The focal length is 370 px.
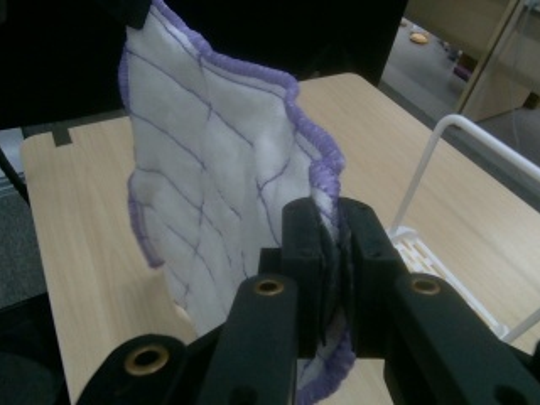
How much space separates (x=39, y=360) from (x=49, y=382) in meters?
0.029

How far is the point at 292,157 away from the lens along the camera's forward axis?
0.414 feet

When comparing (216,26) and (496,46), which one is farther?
(496,46)

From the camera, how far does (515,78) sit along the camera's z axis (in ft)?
4.967

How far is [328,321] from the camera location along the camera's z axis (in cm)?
9.0

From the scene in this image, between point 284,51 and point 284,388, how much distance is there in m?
1.548

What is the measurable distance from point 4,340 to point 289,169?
44.7 cm

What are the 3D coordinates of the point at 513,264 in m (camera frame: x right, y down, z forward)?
(0.300, 0.076, 0.433)

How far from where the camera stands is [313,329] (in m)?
0.076

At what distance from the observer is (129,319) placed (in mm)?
353

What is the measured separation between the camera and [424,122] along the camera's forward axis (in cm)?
177.9

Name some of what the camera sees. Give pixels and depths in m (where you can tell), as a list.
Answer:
- rack (515, 210): 0.499 m
- cloth (211, 159)

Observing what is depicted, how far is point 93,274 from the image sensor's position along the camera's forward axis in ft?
1.251

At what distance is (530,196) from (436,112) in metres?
0.629

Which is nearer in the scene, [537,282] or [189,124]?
[189,124]

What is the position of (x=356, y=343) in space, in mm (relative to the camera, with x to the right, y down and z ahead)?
(19, 30, 78)

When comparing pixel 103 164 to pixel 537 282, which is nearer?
pixel 537 282

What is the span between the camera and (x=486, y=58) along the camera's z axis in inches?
60.71
